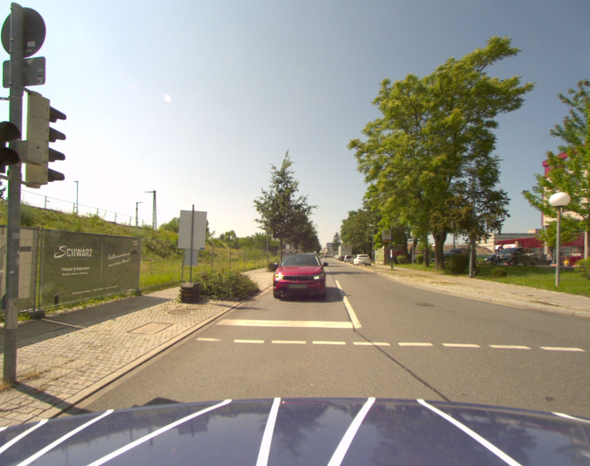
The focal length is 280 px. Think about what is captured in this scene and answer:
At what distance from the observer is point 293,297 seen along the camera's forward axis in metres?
10.4

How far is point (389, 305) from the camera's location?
347 inches

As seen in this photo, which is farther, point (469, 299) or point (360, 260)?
point (360, 260)

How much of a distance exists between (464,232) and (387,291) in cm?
736

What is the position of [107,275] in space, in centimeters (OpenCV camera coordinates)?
(-542, 121, 760)

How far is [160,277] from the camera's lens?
12.6m

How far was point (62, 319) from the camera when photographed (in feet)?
20.1

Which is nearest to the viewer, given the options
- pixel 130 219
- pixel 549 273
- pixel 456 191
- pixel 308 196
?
pixel 549 273

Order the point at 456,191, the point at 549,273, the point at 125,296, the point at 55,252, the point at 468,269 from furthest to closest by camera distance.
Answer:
the point at 456,191 > the point at 468,269 > the point at 549,273 > the point at 125,296 > the point at 55,252

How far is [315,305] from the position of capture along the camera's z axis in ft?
28.5

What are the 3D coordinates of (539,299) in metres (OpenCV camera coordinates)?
(7.80, 2.17, 9.32)

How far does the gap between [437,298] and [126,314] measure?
392 inches

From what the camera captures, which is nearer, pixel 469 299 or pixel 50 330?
pixel 50 330

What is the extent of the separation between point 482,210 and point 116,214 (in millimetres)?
40890

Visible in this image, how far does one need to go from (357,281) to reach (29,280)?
1415cm

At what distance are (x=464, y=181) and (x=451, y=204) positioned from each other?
4.22m

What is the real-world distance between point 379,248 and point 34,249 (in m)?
35.1

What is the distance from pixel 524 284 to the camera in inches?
480

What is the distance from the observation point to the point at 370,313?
25.1 feet

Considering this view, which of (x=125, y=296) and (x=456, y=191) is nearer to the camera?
(x=125, y=296)

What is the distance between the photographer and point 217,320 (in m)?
6.77

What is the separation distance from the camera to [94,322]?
19.6ft

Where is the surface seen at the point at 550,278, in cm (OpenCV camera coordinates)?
(1155, 214, 1330)
